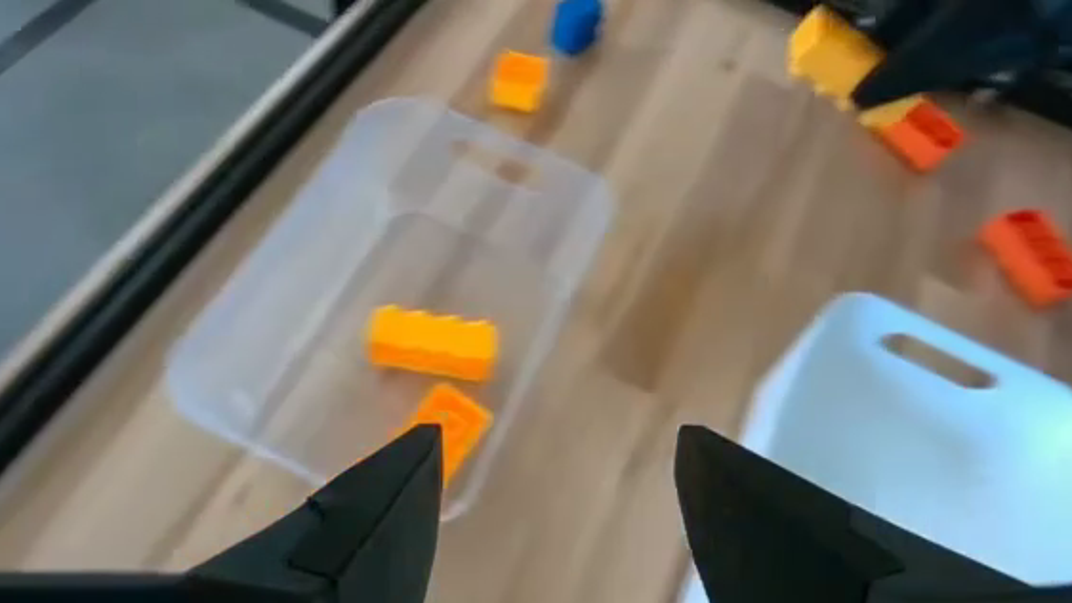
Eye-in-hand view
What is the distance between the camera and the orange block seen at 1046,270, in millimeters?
Roughly 397mm from the viewpoint.

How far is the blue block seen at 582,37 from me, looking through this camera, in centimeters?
45.7cm, roughly.

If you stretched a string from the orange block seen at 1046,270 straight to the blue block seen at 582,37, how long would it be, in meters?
Estimated: 0.350m.

